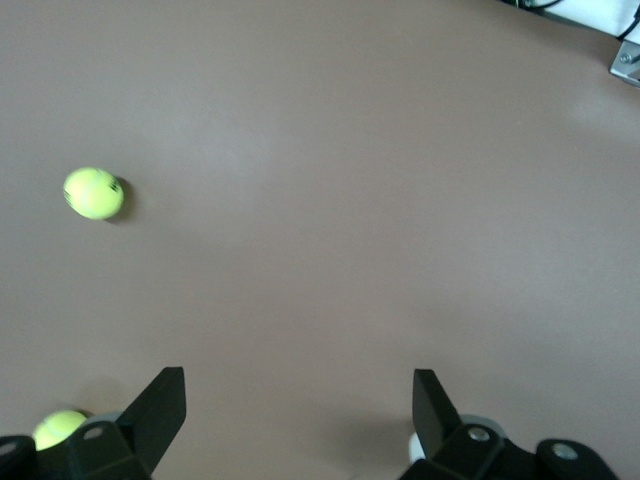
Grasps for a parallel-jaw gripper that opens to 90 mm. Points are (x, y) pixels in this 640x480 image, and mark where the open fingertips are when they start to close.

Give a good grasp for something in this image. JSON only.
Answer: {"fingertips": [[97, 225], [101, 162]]}

